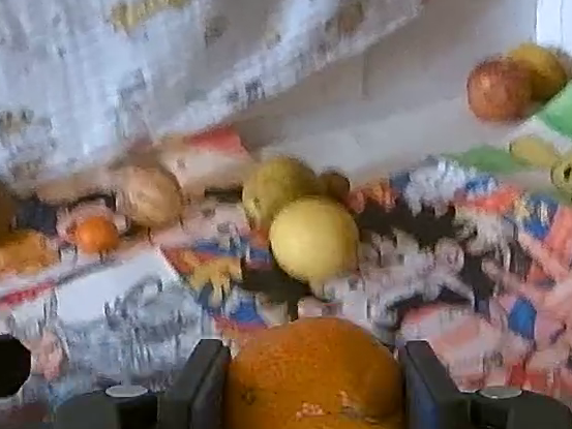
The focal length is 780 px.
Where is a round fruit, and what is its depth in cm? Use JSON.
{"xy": [313, 235], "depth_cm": 51.6}
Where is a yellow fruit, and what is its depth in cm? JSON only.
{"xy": [273, 183], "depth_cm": 57.2}
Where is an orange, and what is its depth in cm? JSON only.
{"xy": [313, 393], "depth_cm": 12.0}
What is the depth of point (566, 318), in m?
0.471
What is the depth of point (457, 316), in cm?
49.1
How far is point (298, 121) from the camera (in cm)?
73.8
